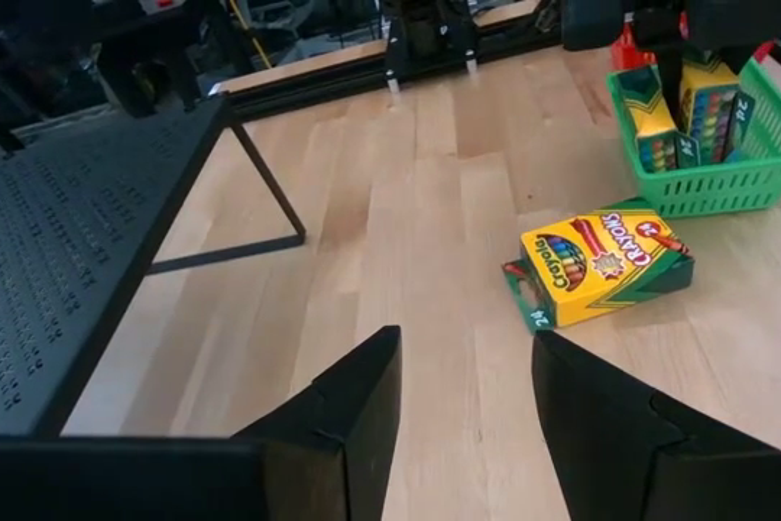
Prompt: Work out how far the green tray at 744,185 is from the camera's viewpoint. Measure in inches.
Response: 13.5 in

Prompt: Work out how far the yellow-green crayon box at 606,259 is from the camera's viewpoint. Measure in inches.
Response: 12.8 in

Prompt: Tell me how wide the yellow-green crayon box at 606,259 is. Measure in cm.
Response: 7.7 cm

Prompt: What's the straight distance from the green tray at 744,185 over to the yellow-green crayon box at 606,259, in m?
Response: 0.123 m

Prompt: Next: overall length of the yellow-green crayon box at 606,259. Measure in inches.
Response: 4.7 in

